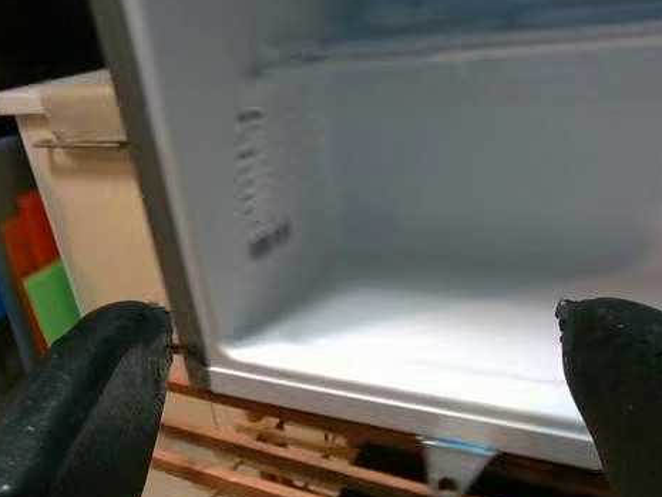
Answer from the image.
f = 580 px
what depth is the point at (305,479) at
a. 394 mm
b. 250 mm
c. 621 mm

a.

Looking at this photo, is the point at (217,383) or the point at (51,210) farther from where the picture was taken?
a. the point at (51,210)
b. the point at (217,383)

a.

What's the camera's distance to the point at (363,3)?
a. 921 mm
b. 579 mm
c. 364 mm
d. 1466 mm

b.

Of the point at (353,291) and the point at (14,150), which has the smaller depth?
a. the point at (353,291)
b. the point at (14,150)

a.

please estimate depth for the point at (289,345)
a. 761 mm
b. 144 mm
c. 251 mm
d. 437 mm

d.

